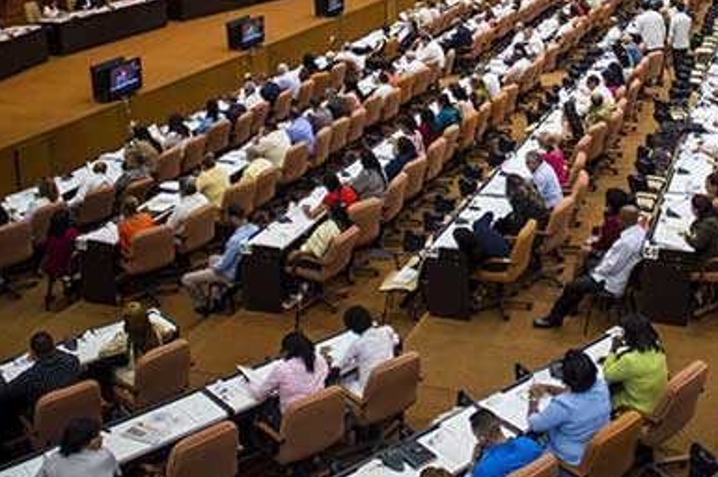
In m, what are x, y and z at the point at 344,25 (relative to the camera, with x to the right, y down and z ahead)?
(-0.34, -4.85, 23.84)

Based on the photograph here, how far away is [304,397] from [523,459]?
5.26 ft

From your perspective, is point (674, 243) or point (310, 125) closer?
point (674, 243)

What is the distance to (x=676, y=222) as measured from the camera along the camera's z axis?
955 centimetres

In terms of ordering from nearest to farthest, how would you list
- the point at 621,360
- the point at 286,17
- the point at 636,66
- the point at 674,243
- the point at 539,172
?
the point at 621,360 < the point at 674,243 < the point at 539,172 < the point at 636,66 < the point at 286,17

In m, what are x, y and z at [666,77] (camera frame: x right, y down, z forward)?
(5.63, -2.95, 19.07)

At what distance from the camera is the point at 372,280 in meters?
11.0

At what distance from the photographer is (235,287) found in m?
10.4

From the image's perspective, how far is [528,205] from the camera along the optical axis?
10.2m

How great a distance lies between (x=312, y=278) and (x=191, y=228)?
1628mm

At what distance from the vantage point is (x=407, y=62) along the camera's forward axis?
17469 mm

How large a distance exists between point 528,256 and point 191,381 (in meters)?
3.29

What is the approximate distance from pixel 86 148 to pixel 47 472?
10056 millimetres

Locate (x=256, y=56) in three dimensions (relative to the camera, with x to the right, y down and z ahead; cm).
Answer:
(-193, -342, 1982)

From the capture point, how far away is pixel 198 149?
44.4 feet

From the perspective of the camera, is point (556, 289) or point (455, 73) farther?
point (455, 73)

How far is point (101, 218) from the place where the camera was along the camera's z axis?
39.2 ft

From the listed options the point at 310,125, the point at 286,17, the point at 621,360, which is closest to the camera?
the point at 621,360

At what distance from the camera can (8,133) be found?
1466cm

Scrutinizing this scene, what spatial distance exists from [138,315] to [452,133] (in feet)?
20.4

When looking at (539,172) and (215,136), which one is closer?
(539,172)

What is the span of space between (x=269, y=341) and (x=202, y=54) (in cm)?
1085

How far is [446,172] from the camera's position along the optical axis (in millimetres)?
14058
